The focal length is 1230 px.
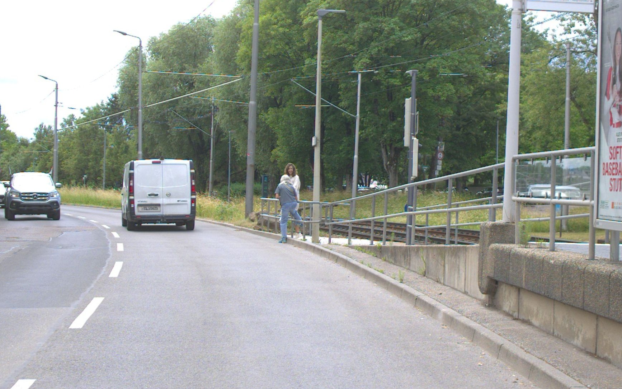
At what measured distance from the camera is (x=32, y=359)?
33.4 ft

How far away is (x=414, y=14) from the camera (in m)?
67.6

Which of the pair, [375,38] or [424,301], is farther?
[375,38]

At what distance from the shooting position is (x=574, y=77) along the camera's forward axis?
4884cm

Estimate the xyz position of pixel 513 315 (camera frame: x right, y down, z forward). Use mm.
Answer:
(1975, 1179, 12034)

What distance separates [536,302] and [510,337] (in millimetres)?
629

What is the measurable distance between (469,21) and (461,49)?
17.3 feet

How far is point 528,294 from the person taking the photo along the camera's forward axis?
11146 millimetres

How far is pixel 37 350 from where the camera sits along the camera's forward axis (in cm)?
1063

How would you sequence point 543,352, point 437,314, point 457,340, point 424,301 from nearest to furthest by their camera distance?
1. point 543,352
2. point 457,340
3. point 437,314
4. point 424,301

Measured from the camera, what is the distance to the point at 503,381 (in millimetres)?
9240

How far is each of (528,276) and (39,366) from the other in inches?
172

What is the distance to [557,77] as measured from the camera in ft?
165

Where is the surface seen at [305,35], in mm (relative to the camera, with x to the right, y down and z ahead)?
(-319, -9909, 77277)

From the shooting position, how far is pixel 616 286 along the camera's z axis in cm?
867

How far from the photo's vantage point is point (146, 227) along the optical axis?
33.0 m

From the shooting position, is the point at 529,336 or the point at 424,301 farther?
the point at 424,301

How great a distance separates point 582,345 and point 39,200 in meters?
37.3

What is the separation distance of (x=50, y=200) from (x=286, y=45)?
33.8 metres

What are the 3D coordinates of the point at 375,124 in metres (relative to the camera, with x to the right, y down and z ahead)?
(4.03, -4.37, 77.20)

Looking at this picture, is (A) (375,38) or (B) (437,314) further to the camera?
(A) (375,38)

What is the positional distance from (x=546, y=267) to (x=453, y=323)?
6.67 feet

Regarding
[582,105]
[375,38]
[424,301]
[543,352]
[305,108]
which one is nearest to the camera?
[543,352]
